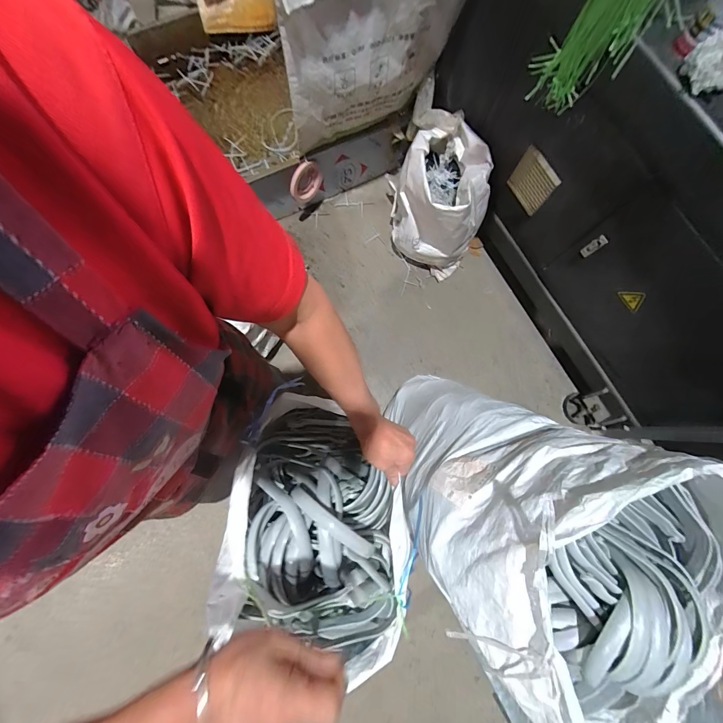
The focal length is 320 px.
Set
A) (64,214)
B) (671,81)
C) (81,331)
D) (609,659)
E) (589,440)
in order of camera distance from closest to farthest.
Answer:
(64,214) → (81,331) → (609,659) → (589,440) → (671,81)

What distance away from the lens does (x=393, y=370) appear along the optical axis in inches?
51.57

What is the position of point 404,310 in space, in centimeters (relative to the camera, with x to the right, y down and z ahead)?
(17.7, -21.3, 133.1)

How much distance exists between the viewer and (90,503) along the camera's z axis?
197 mm

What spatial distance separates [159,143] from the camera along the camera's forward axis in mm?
156

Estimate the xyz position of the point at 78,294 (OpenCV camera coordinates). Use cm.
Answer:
(-13.1, -3.1, 14.9)

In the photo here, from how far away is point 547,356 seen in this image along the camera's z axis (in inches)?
51.31

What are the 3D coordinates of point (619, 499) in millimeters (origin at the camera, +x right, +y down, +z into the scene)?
(302, 162, 376)

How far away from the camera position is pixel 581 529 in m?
0.381

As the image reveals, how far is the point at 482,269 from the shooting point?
1.367 metres

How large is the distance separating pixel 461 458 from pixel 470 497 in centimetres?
9.5

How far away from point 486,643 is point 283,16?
52.01 inches

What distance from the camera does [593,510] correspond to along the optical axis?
0.384 meters

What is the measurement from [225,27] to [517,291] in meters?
1.688

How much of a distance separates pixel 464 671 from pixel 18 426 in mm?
1463

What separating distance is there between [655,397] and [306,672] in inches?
49.14

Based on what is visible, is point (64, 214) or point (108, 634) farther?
point (108, 634)

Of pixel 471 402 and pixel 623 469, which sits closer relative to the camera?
pixel 623 469

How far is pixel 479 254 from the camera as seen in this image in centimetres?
137.5

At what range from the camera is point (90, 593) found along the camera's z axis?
3.604 feet

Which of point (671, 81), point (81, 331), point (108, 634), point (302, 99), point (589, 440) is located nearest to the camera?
point (81, 331)

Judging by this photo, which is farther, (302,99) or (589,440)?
(302,99)

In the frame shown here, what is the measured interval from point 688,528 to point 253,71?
2.012 meters
